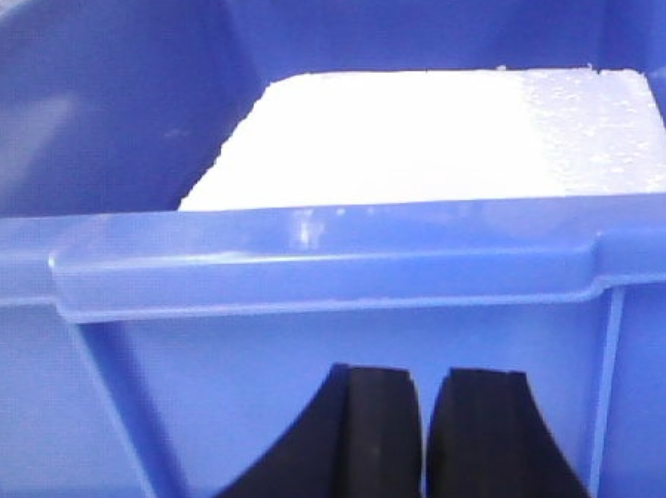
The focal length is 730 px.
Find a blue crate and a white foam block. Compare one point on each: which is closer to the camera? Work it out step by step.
Blue crate: pixel (395, 276), depth ≈ 16.2 cm
White foam block: pixel (438, 135), depth ≈ 42.7 cm
Comparison: 16.2 < 42.7
Closer to the camera: blue crate
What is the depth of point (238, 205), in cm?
39.3
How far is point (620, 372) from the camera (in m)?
0.21
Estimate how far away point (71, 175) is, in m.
0.34
